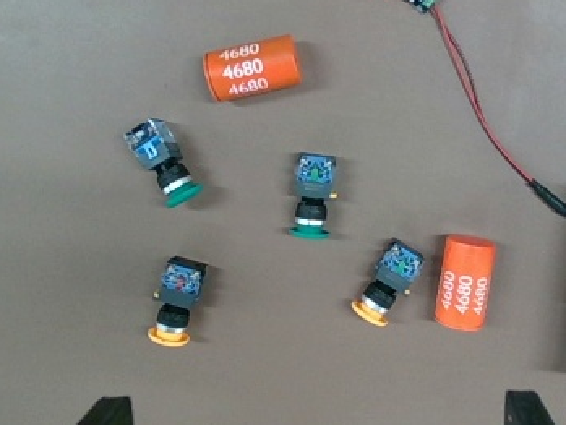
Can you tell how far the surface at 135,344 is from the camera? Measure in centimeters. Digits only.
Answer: 65.6
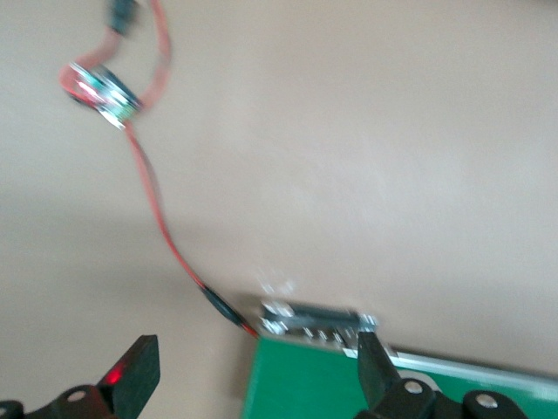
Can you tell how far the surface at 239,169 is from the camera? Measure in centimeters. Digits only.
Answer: 36.3
